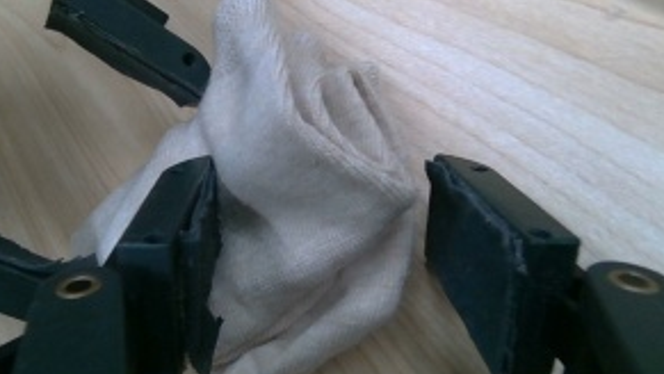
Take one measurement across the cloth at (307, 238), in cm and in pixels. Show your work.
True size ≈ 5.3 cm
Edges: (168, 135), (396, 305)
Size in pixels = √((396 - 168)² + (305 - 135)²) = 284 px
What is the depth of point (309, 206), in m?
0.080
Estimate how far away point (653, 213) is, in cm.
9.6
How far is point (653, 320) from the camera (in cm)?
5.5
